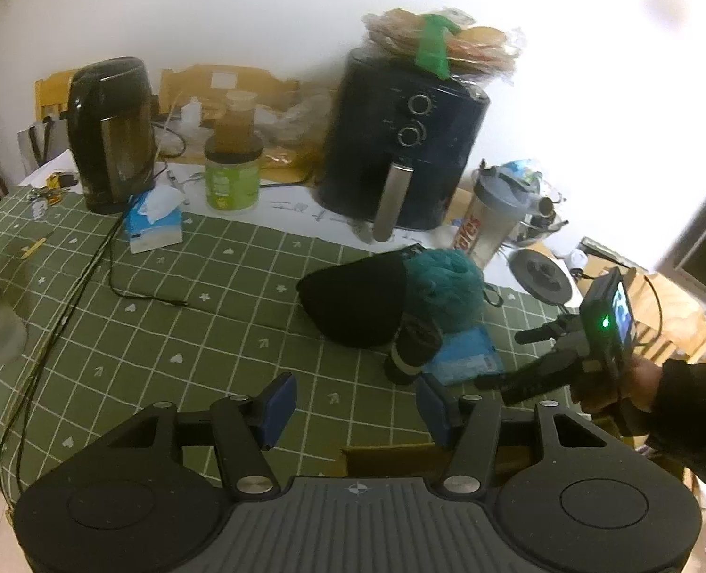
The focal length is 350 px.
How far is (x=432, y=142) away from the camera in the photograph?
0.477m

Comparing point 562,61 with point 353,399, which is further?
point 562,61

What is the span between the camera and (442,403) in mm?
104

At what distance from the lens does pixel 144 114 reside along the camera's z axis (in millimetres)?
449

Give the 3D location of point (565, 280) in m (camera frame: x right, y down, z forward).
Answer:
(0.430, -0.015, 0.617)

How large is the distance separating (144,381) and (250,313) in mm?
156

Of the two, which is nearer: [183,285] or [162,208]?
[183,285]

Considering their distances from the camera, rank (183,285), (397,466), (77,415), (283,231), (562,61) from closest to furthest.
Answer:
(397,466), (77,415), (183,285), (283,231), (562,61)

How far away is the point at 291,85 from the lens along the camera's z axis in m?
0.725

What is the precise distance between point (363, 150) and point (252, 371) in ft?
1.137

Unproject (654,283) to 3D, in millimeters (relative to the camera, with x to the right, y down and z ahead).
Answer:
(603, -14, 508)

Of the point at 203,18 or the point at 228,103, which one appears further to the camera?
the point at 203,18

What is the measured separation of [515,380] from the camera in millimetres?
299

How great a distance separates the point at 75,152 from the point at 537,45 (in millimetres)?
930

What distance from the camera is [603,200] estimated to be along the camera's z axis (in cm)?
81.1

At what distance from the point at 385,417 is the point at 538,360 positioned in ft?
0.577

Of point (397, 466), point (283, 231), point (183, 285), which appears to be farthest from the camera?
point (283, 231)

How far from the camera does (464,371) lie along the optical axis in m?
0.415

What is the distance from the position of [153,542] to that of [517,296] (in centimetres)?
61.4

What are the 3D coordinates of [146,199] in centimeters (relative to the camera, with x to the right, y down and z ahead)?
(-32.0, -13.8, 46.4)

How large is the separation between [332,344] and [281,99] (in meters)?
0.613

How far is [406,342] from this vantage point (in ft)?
1.175

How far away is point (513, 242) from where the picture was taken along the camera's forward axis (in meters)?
0.639
